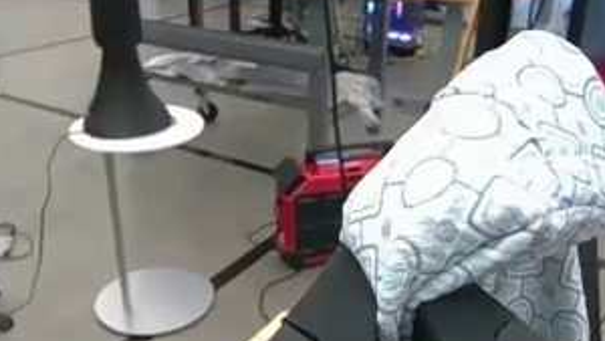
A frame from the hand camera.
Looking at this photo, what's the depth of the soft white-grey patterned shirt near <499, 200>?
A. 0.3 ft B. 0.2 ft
A. 0.3 ft
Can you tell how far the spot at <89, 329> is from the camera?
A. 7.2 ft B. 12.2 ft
A. 7.2 ft
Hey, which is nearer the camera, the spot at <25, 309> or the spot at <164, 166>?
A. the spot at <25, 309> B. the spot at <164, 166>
A. the spot at <25, 309>
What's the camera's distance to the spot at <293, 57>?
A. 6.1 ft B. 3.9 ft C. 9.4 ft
C. 9.4 ft
